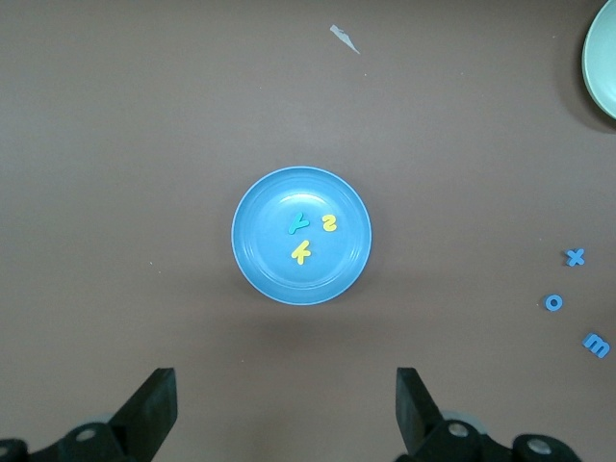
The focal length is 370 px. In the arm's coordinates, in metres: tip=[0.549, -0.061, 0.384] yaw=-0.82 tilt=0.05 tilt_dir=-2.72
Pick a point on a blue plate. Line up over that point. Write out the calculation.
Blue plate: pixel (300, 231)
Going straight down, the gripper lands at: (308, 243)
Offset right in the picture ≈ -0.010 m
Offset up in the picture ≈ 0.017 m
Picture right, in the arm's axes = (cos(yaw), sin(yaw)) = (cos(-0.82), sin(-0.82)) = (0.682, -0.731)
Picture up, in the arm's axes = (-sin(yaw), cos(yaw)) = (0.731, 0.682)
Move = offset right · picture right + offset up · picture up = -0.010 · (0.682, -0.731) + 0.017 · (0.731, 0.682) = (0.006, 0.019) m
Target = tip + move = (0.549, -0.061) + (0.006, 0.019) = (0.555, -0.042) m
Distance to move = √(0.006² + 0.019²) = 0.01992 m
Lined up before the move (within 0.02 m)? 0.01992 < 0.02, so yes
